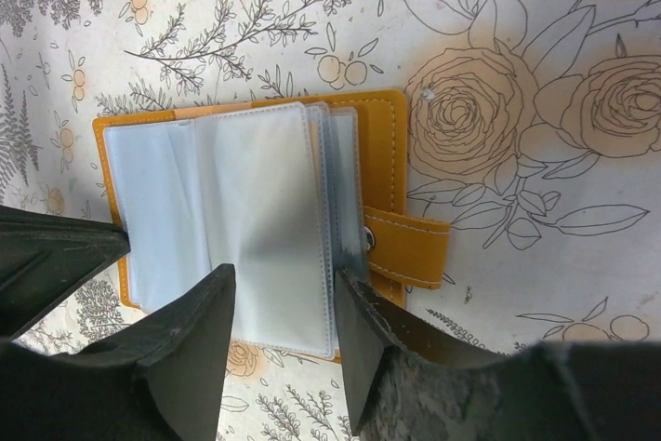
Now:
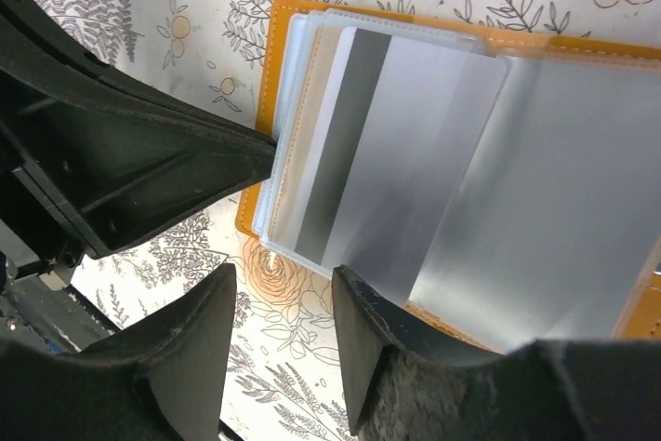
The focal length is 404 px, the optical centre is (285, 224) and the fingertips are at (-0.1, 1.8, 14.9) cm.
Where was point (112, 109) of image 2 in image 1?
out of view
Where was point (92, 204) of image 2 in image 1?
out of view
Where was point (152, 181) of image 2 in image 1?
[20, 281]
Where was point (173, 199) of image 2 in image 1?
[44, 291]
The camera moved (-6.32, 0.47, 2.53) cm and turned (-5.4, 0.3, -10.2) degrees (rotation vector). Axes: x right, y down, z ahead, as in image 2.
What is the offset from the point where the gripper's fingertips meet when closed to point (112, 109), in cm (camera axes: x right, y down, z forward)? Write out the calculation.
Same point in image 1: out of view, so can't triangulate
Estimated depth ≈ 13.4 cm
Right of the camera = (x - centre x) * depth / focal length = (112 - 285) * 13.4 / 404 = -5.7 cm
Down from the camera = (y - centre y) * depth / focal length = (109 - 224) * 13.4 / 404 = -3.8 cm
Offset = (right, down, depth) - fingertips = (-5.7, -3.8, 13.4) - (-0.1, 1.8, 14.9) = (-5.6, -5.6, -1.5) cm
Is that point where the fingertips would close? no
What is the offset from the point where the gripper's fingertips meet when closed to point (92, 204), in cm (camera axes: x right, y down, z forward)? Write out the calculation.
Same point in image 1: out of view, so can't triangulate
Estimated depth ≈ 15.0 cm
Right of the camera = (x - centre x) * depth / focal length = (92 - 285) * 15.0 / 404 = -7.2 cm
Down from the camera = (y - centre y) * depth / focal length = (204 - 224) * 15.0 / 404 = -0.7 cm
Offset = (right, down, depth) - fingertips = (-7.2, -0.7, 15.0) - (-0.1, 1.8, 14.9) = (-7.1, -2.5, 0.1) cm
Is that point where the fingertips would close? no
